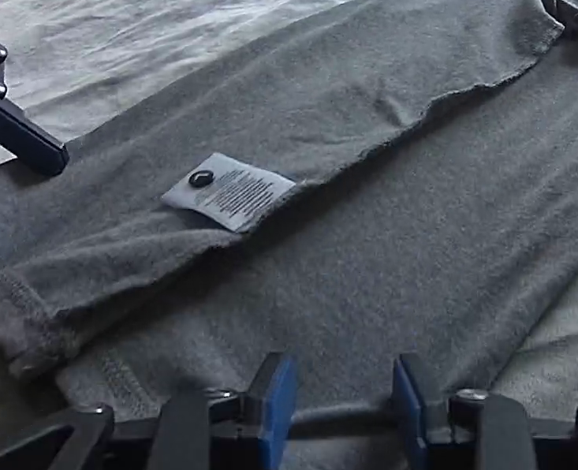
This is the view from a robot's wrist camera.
the point at <486, 442> or the point at <524, 68> farther away: The point at <524, 68>
the point at <308, 191> or the point at <550, 262> farther away: The point at <308, 191>
the point at <23, 335> or the point at <436, 39> farther away: The point at <436, 39>
the point at <436, 39> ↔ the point at <524, 68> distance: 2.2 inches
measured distance the point at <486, 442> to the point at <23, 335>: 5.6 inches
the point at <550, 262> / the point at <396, 102> distance: 4.7 inches
camera range to the point at <396, 102>: 10.5 inches
